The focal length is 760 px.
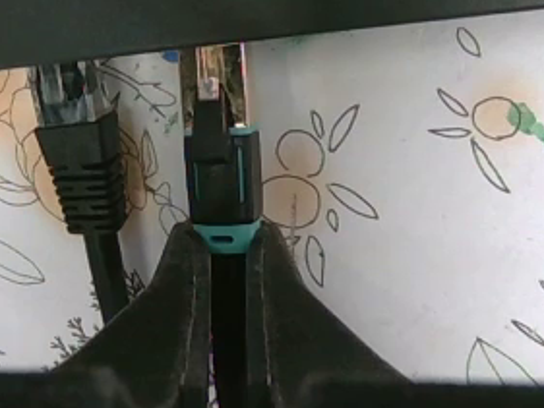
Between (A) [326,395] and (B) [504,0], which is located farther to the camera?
(B) [504,0]

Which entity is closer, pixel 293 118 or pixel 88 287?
pixel 293 118

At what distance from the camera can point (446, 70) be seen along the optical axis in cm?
13.6

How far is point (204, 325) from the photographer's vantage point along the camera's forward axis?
97 mm

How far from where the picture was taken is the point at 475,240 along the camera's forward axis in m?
0.14

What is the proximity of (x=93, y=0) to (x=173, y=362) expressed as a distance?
6.0 centimetres

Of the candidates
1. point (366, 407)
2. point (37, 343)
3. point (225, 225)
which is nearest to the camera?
point (366, 407)

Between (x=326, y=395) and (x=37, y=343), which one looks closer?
(x=326, y=395)

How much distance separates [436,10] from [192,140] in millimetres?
44

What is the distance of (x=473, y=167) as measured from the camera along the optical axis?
0.462 ft

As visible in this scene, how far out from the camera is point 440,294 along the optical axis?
0.492 feet

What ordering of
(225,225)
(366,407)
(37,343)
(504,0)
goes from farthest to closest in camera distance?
(37,343)
(225,225)
(504,0)
(366,407)

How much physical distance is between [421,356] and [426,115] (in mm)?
49

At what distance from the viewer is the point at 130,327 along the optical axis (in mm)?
94

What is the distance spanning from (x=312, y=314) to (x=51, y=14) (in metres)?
0.06

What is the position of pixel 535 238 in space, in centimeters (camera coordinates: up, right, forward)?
(-0.6, 4.8, 14.3)

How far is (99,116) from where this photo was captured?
0.14m

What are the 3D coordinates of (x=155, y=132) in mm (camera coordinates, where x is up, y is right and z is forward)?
(14, -23, 151)

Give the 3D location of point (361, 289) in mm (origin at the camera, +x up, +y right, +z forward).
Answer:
(-17, 17, 153)

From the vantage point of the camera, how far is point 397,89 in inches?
5.47

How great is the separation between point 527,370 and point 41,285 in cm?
10.2

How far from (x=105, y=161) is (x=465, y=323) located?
7.6cm

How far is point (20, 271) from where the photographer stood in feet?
0.55
